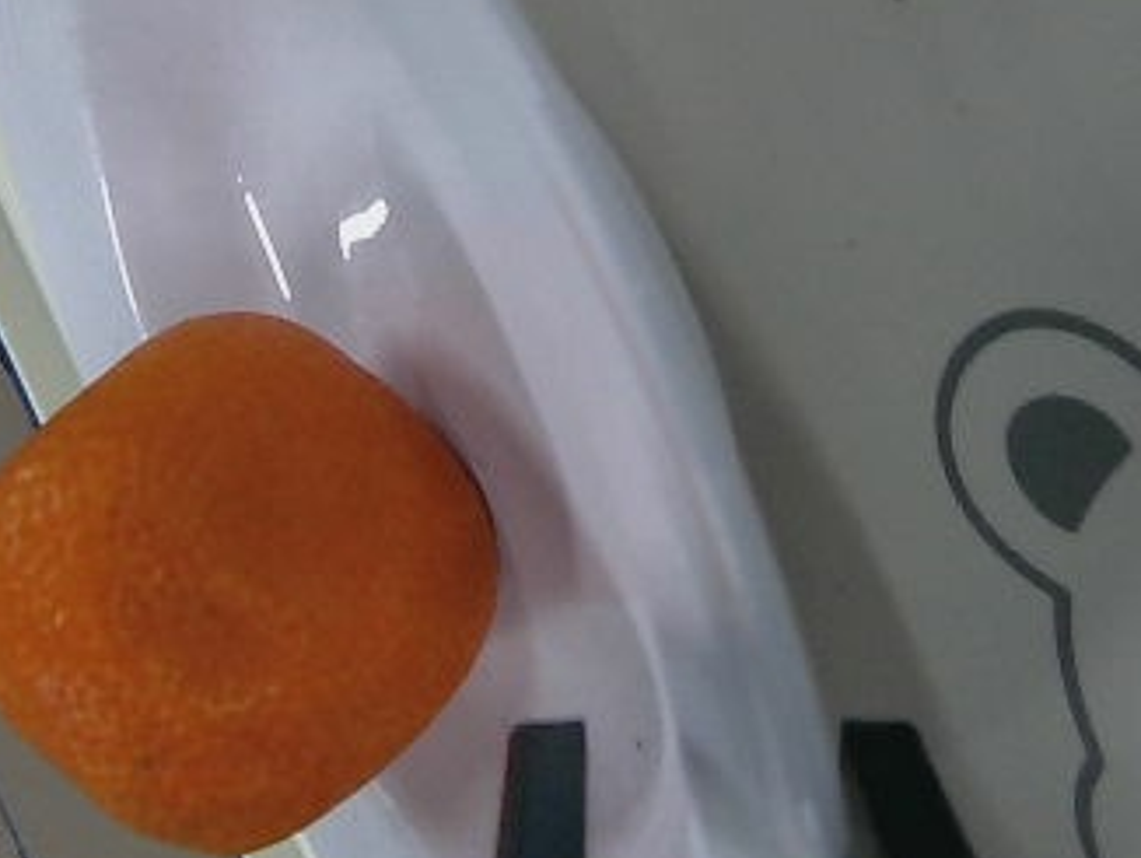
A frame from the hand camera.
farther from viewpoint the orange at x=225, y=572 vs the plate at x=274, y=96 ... The plate
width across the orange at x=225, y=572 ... 6 centimetres
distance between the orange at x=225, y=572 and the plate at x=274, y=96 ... 7 centimetres
